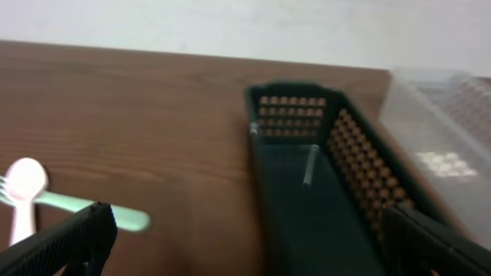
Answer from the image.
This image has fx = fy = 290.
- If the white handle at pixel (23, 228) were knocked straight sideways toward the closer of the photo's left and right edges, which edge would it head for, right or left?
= left
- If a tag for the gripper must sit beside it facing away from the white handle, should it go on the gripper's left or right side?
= right
